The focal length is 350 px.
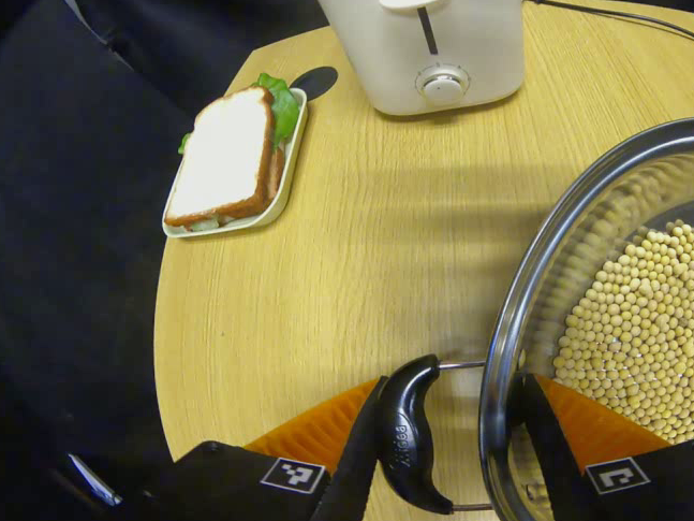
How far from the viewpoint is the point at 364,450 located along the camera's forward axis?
98 millimetres

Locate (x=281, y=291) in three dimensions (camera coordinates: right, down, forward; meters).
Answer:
(-0.046, 0.024, 0.232)

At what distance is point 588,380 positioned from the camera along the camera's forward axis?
12.8cm

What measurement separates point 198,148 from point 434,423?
291mm

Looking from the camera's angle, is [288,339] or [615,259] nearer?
[615,259]

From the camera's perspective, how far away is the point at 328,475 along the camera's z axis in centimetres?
7.7

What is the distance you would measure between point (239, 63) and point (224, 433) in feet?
1.69

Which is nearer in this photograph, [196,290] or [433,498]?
[433,498]

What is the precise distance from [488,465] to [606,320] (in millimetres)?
103

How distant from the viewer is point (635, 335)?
12.2 cm

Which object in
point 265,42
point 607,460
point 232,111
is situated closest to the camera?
point 607,460

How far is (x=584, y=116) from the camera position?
17.8cm

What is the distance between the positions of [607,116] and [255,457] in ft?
0.95

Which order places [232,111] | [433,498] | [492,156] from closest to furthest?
[433,498], [492,156], [232,111]

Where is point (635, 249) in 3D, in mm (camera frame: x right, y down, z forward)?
(148, -5, 132)

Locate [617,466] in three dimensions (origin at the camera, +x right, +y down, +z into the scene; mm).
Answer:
(58, 61, 50)

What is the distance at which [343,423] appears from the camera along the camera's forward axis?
4.42 inches

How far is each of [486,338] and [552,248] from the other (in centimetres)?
8.4

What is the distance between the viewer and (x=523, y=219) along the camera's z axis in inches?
6.99

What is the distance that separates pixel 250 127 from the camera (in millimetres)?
250

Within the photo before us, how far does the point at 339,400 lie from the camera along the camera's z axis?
5.15 inches

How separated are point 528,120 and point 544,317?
159 mm

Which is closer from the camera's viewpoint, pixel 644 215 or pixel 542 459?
pixel 542 459
